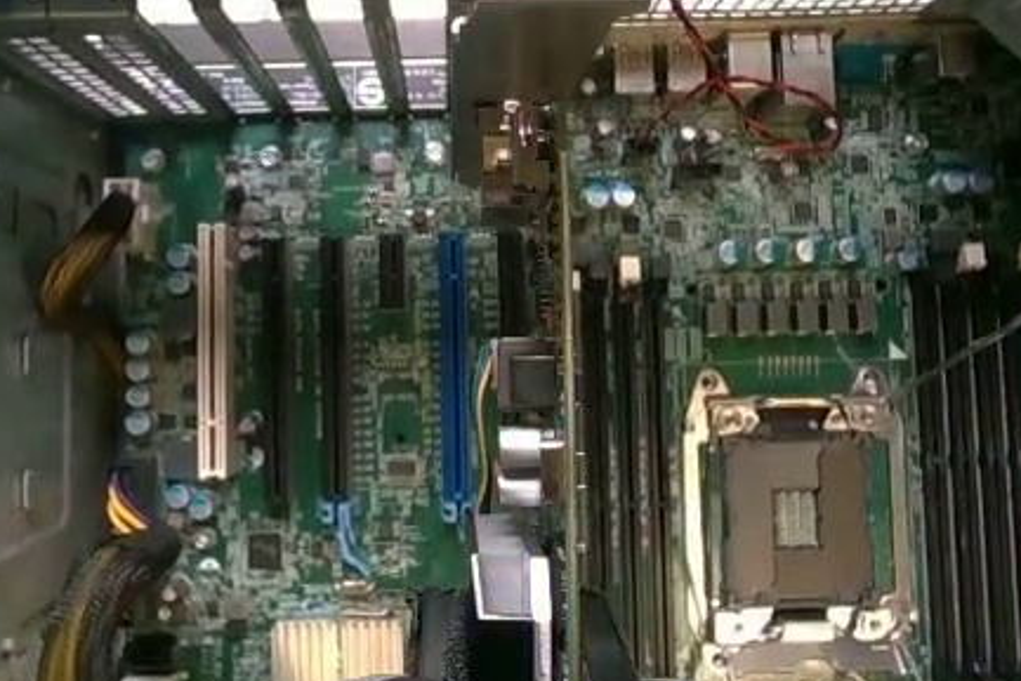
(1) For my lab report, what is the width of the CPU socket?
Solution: 74mm.
